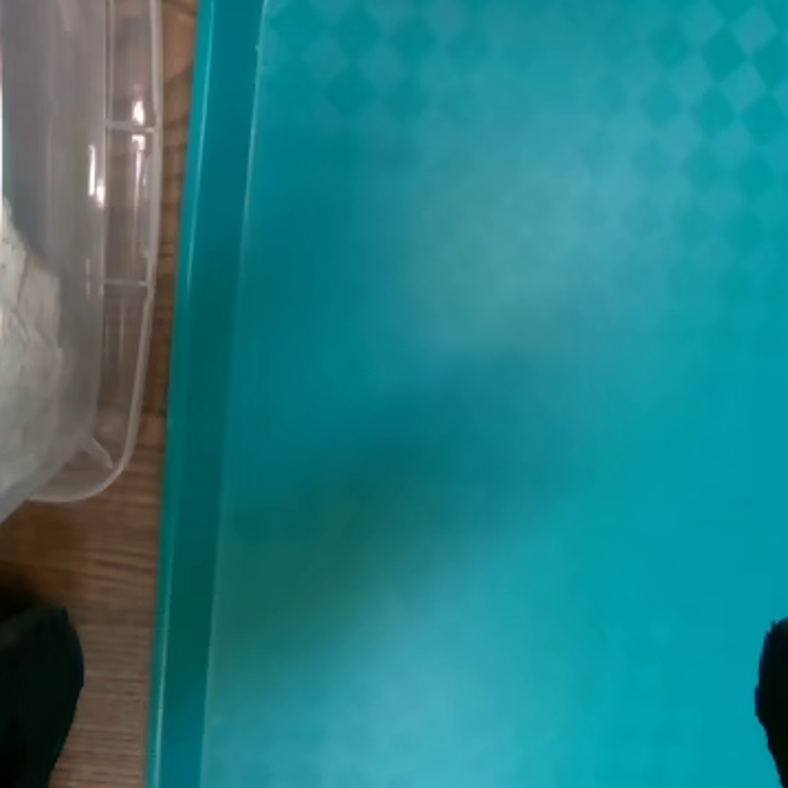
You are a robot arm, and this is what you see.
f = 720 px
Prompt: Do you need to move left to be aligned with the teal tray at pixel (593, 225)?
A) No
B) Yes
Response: A

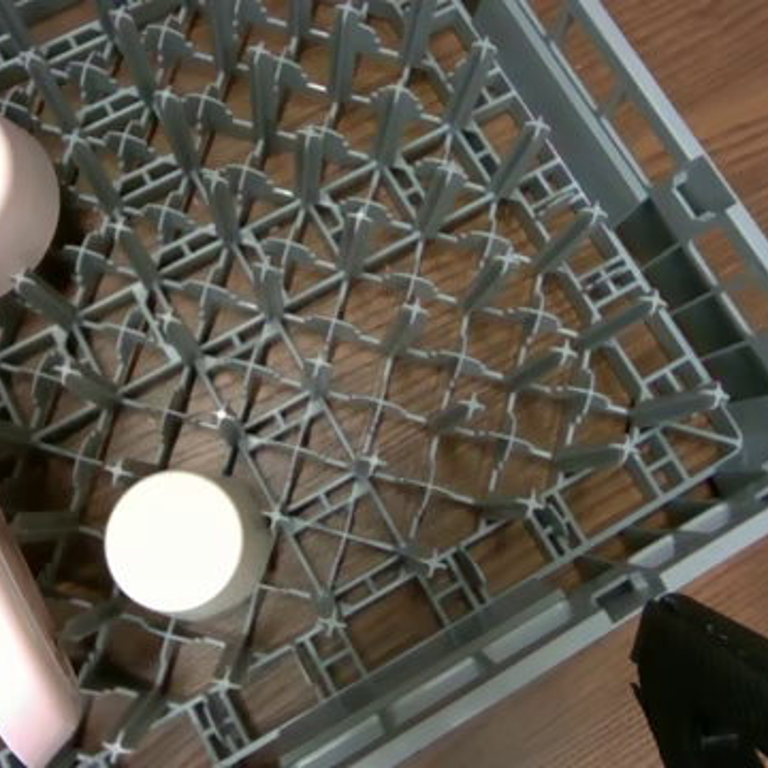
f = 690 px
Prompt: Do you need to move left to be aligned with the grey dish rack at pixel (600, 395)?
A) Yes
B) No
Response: B

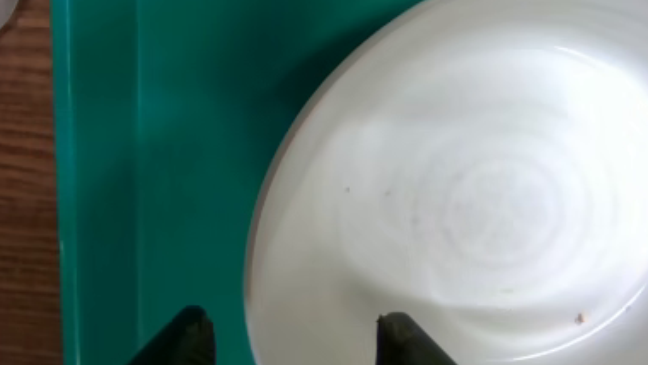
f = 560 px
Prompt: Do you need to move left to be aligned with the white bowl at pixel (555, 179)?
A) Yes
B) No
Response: B

